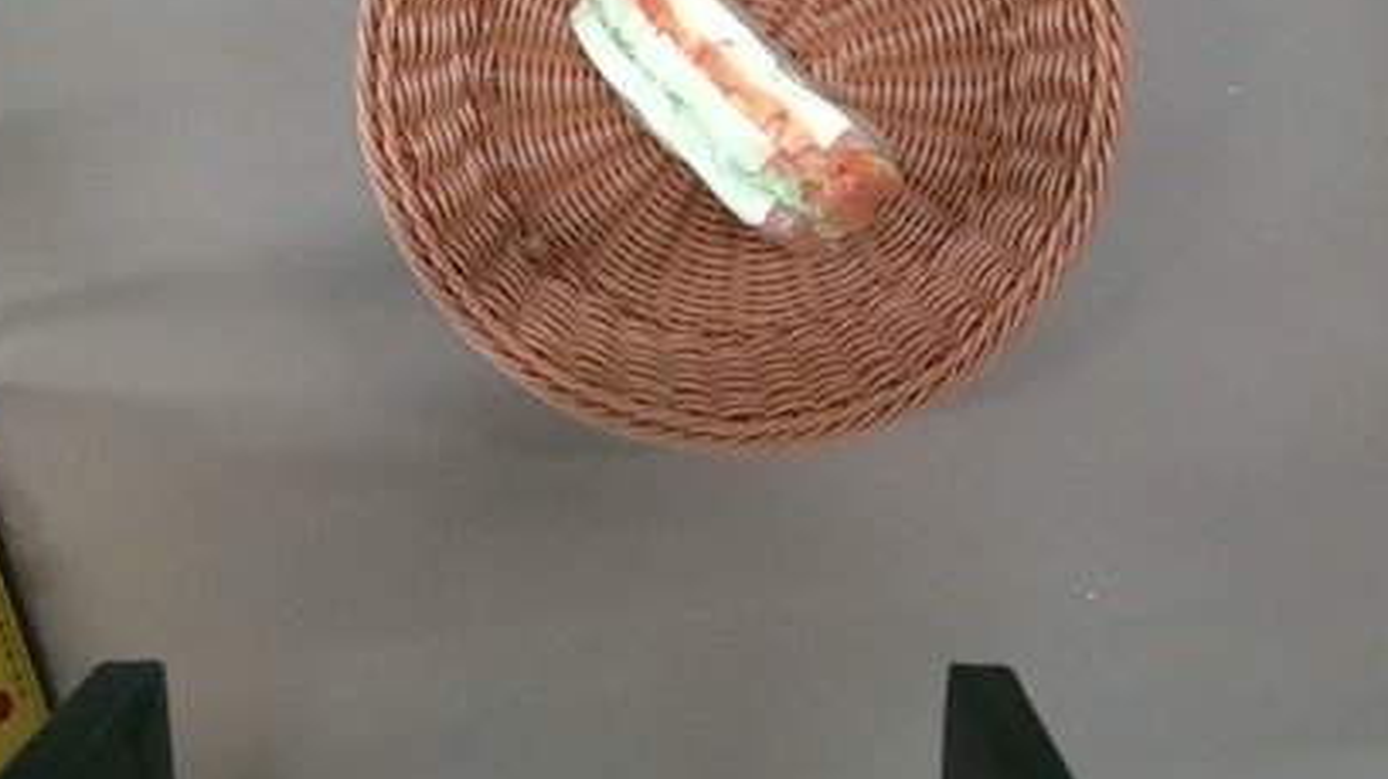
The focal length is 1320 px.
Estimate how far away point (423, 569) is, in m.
0.616
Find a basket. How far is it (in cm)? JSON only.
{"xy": [481, 246], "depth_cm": 54.3}
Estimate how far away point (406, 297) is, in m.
0.583
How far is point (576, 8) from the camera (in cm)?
52.9
